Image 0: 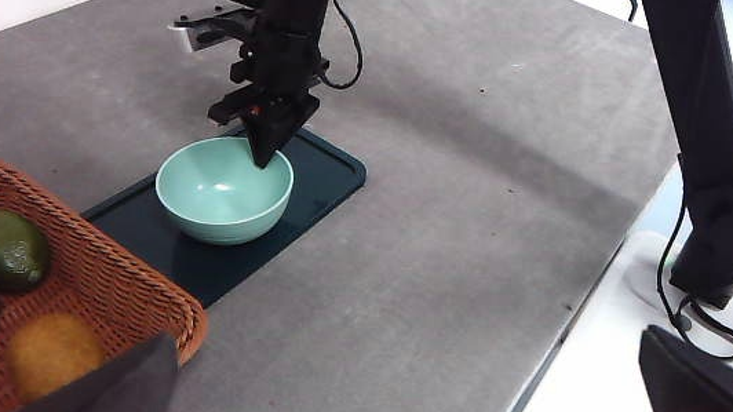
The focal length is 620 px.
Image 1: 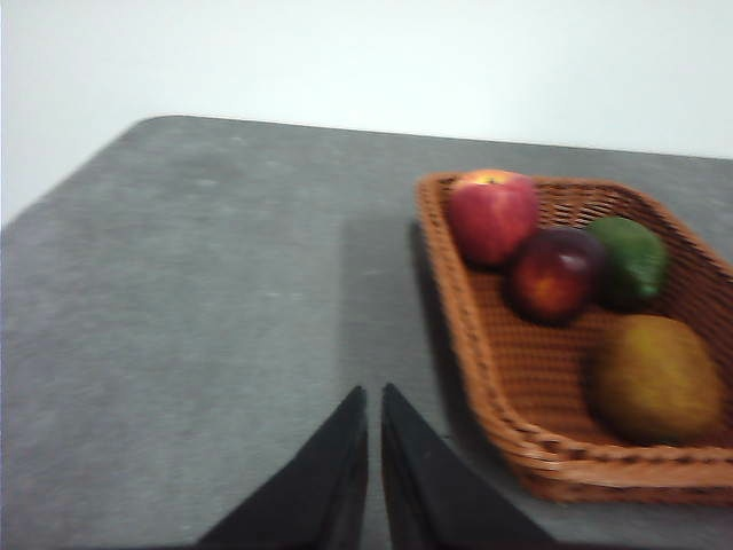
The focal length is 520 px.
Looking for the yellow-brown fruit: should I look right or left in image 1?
right
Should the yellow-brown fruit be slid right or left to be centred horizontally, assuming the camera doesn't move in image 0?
right
